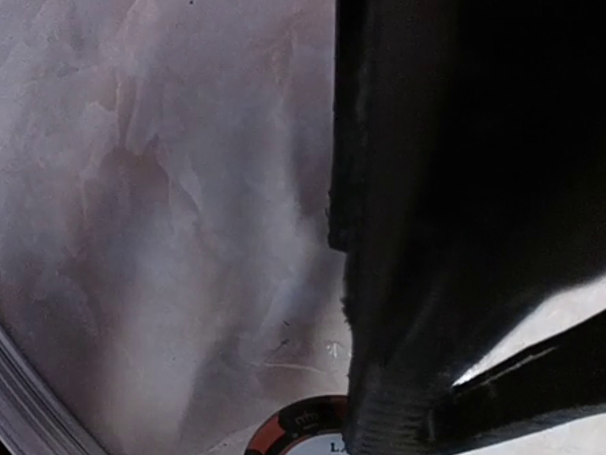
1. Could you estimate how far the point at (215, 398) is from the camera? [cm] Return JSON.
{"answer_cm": 13.2}
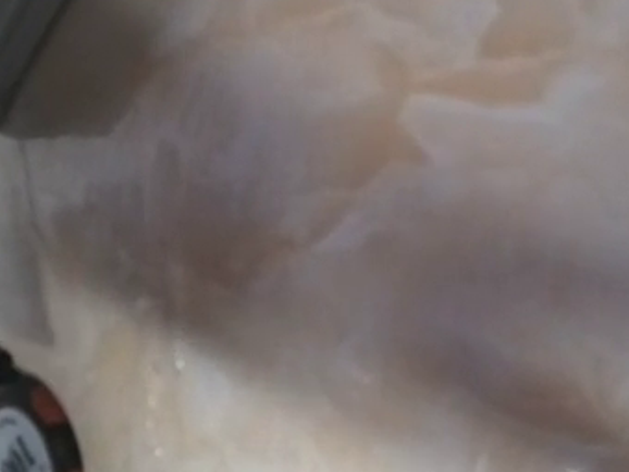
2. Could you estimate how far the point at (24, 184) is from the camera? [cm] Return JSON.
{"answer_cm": 19.8}
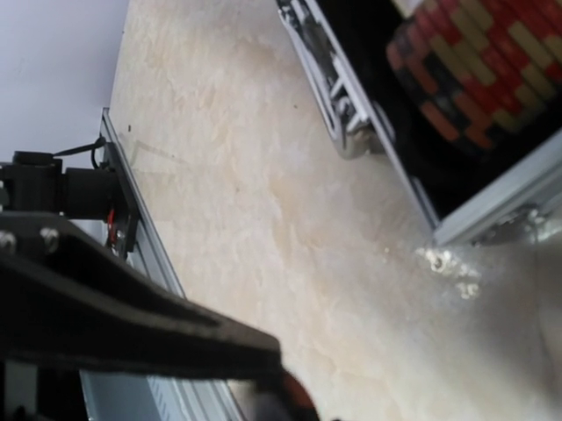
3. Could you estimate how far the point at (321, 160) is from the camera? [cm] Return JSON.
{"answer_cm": 19.2}
